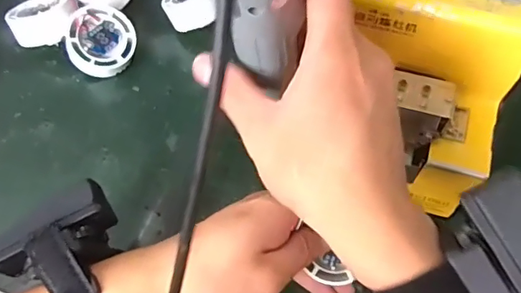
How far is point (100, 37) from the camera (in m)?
0.403
